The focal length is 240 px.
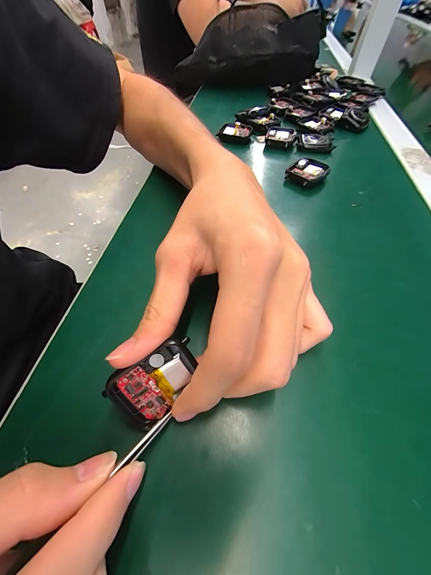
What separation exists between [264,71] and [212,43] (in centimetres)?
10.3

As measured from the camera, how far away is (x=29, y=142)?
229mm

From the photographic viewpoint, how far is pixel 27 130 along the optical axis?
0.717ft

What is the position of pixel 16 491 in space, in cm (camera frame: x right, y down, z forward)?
(-6.6, 6.7, 7.8)

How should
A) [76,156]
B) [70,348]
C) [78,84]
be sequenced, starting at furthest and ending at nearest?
1. [76,156]
2. [78,84]
3. [70,348]

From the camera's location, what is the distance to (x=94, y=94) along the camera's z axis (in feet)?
0.786

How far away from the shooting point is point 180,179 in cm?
21.3

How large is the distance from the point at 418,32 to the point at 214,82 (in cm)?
151.0

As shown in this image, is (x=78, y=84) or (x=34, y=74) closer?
(x=34, y=74)

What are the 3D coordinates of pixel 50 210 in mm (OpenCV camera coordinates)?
(-937, -438, 1346)

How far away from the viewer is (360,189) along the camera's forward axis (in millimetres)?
255

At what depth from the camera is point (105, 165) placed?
1.698 meters

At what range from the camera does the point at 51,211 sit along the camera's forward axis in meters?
1.347

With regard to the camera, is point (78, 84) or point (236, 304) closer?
point (236, 304)

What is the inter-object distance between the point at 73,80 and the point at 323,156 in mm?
287

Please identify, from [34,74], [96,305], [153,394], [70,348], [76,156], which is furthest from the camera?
[76,156]

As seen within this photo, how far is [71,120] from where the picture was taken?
23.4cm

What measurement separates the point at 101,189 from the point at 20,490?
1730mm

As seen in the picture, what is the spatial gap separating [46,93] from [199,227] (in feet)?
0.711

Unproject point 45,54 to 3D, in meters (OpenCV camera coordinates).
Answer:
(-0.143, -0.196, 0.199)

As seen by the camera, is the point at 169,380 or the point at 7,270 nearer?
the point at 169,380

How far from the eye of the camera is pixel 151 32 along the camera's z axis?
2.526 feet

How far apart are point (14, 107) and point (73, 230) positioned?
1.277 metres
